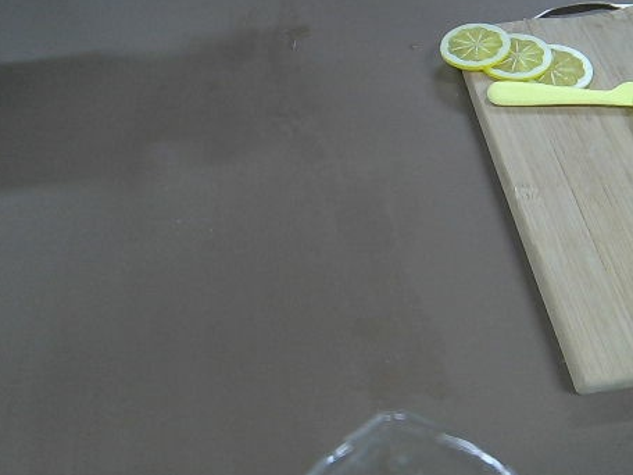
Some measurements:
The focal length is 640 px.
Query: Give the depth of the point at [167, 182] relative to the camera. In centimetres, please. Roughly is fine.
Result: 51 centimetres
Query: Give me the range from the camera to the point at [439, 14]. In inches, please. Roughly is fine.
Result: 23 inches
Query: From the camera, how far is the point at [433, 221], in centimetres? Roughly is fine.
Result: 47 centimetres
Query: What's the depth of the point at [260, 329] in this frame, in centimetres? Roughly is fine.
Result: 43 centimetres
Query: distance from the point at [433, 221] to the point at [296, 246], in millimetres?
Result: 102 millimetres
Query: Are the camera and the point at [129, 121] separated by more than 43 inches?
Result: no
